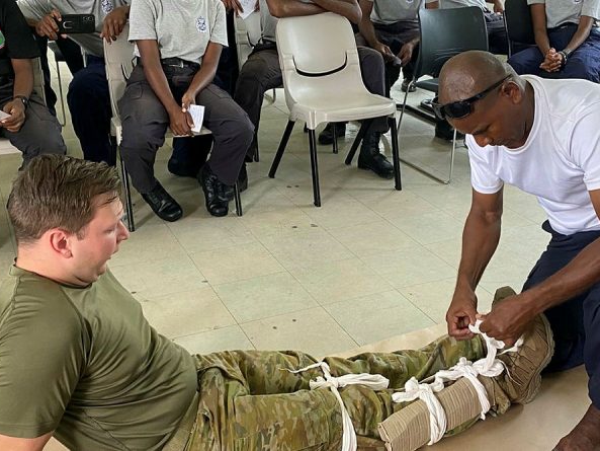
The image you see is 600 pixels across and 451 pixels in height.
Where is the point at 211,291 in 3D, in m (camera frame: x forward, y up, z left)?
(2.60, -0.23, 0.30)

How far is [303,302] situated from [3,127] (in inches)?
54.5

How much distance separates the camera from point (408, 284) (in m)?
2.62

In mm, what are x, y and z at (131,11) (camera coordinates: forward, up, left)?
(3115, 882, 697)

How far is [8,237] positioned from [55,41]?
1.35m

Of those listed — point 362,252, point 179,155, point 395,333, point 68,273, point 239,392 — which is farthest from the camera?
point 179,155

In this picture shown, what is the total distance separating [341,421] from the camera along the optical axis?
1.57m

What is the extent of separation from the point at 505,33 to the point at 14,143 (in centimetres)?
294

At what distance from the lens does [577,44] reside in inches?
153

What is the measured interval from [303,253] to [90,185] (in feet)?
5.43

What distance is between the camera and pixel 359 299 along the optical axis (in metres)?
2.52

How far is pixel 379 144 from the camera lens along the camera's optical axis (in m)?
4.10

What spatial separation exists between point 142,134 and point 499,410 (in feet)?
6.15

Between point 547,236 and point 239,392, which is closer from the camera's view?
point 239,392

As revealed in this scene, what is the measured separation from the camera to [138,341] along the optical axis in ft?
4.55

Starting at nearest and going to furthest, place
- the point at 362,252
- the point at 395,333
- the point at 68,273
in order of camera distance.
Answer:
the point at 68,273, the point at 395,333, the point at 362,252

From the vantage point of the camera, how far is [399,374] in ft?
5.92

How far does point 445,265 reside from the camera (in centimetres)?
275

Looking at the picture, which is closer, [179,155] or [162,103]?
[162,103]

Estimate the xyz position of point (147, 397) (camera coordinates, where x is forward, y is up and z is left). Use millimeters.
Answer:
(1415, -323, 286)

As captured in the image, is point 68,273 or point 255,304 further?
point 255,304

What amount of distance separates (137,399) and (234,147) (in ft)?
6.18

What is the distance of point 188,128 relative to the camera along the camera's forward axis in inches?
121
